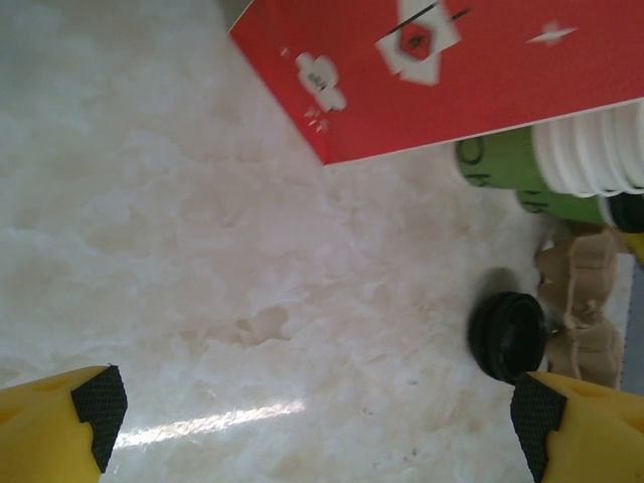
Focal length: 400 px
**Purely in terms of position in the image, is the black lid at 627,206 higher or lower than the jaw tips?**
The black lid at 627,206 is higher in the image.

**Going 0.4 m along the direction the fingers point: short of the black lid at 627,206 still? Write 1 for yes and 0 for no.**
0

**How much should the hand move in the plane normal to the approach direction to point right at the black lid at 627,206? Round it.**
Move the gripper 26 cm right and 4 cm down.

